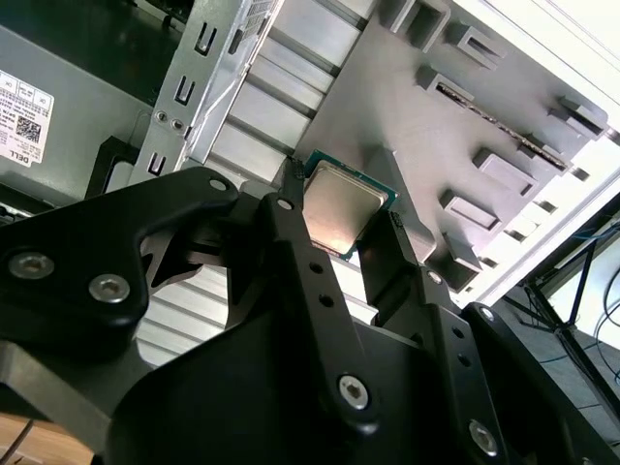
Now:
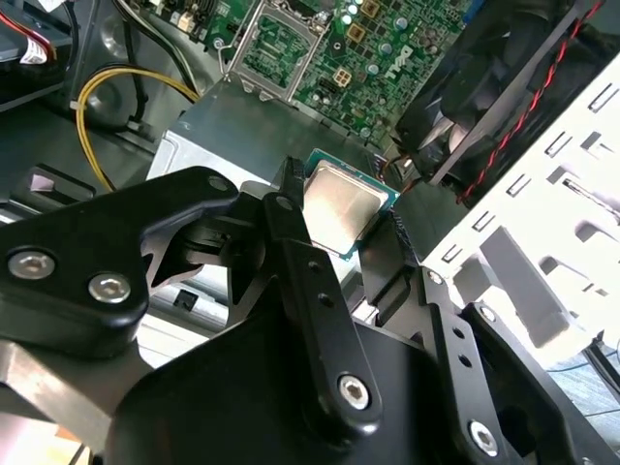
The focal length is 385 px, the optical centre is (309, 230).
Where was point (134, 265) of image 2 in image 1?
on the gripper
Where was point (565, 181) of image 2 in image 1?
[439, 86]
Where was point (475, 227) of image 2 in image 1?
[199, 48]
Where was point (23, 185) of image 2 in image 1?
out of view
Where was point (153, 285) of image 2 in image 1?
on the gripper
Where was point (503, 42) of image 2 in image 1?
out of view
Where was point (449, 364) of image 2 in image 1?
on the gripper
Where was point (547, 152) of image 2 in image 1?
out of view
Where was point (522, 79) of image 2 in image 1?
out of view
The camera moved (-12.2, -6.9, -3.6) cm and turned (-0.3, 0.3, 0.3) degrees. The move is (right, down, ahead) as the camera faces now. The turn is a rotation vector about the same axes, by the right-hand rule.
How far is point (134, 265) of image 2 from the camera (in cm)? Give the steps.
In image 1: it moves with the camera, so can't triangulate
Depth by eye ≈ 7.1 cm
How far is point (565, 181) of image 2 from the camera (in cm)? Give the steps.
In image 1: (439, 86)
Lens distortion: small
With the camera's turn undone = (439, 86) rotated by (0.3, -0.3, -0.3) degrees = (436, 83)
Disparity in x = 436 − 565 = -129 px
Pixels from centre = 436 − 309 = 127 px
Depth = (focal length × move right − pixels from centre × move ahead) ÷ disparity = (385 × (-12.2) − 127 × (-3.6)) ÷ (-129) = (-4697 − (-457.2)) ÷ (-129) = -4239.8 ÷ (-129) = 32.9 cm
